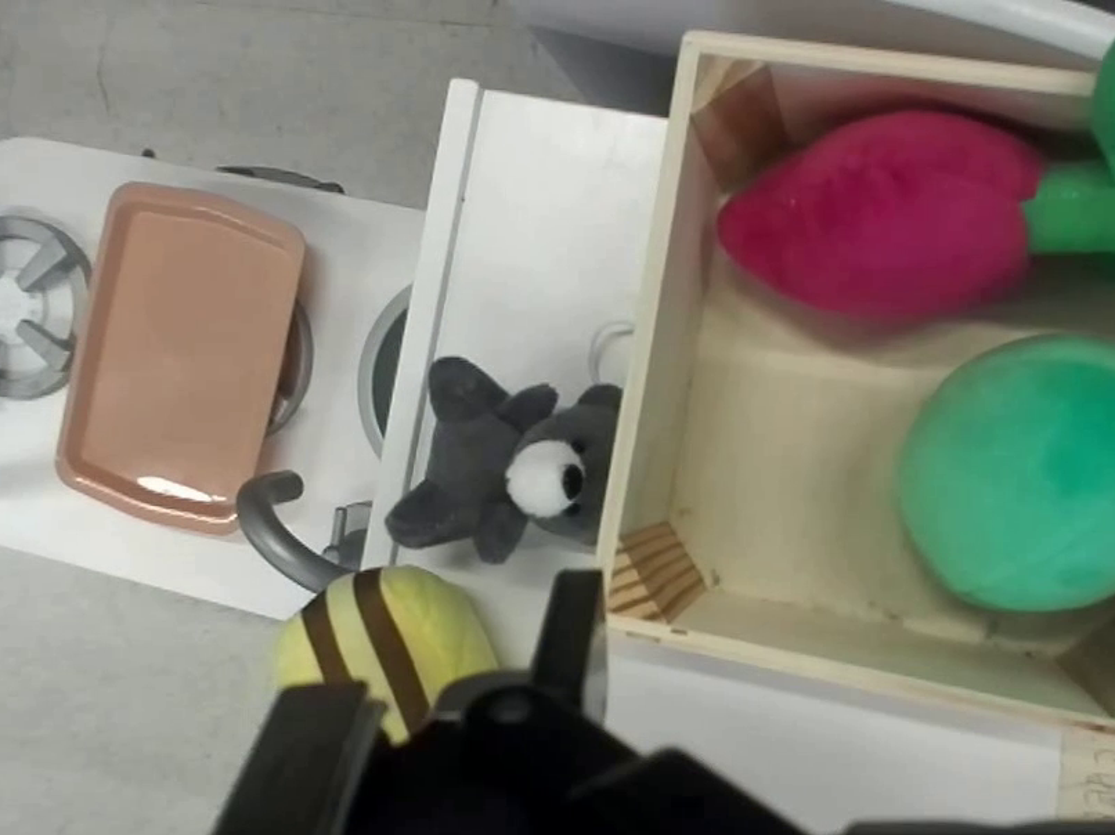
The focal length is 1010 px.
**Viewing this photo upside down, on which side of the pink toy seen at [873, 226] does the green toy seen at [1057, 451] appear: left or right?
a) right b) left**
b

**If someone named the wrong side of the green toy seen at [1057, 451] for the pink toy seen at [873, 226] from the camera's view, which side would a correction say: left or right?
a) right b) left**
b

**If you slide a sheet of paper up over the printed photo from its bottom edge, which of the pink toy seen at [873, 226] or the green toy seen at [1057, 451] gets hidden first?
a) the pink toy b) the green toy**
b

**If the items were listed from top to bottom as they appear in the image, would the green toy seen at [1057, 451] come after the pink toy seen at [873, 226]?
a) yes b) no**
a

